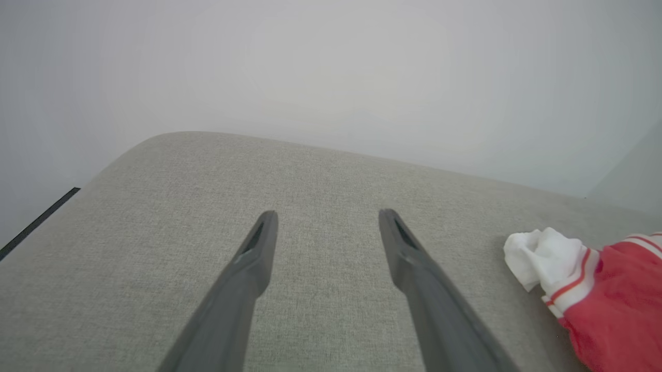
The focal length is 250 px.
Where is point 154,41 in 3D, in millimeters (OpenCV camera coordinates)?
(-296, -236, 422)

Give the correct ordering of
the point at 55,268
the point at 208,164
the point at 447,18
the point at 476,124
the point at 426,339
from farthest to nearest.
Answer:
the point at 476,124 > the point at 447,18 > the point at 208,164 > the point at 55,268 > the point at 426,339

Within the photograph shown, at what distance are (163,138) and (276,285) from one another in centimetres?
26.9

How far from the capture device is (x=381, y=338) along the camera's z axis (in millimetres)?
173

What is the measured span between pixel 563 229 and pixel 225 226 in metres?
0.37

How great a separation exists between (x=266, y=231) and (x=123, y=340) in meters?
0.15

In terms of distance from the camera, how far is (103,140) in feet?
1.76

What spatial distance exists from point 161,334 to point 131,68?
1.603 ft

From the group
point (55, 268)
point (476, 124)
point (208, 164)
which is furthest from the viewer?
point (476, 124)

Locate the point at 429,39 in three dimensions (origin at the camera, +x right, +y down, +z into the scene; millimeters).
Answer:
(172, -237, 425)

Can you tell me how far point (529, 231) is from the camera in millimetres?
276

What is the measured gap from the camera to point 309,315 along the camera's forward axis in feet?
0.58

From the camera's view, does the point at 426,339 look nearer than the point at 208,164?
Yes

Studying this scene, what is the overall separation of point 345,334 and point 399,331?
40 mm

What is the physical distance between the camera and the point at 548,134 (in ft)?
1.79

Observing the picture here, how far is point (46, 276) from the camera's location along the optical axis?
0.18 meters

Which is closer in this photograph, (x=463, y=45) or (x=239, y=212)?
(x=239, y=212)

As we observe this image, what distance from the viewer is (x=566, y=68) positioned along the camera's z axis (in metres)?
0.46

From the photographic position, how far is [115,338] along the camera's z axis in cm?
15.2

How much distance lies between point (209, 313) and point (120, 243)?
202mm

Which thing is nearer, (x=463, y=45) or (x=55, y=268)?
(x=55, y=268)

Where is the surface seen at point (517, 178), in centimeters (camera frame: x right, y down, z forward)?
(46.7, -0.1, 61.5)

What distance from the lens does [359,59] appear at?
1.457 feet
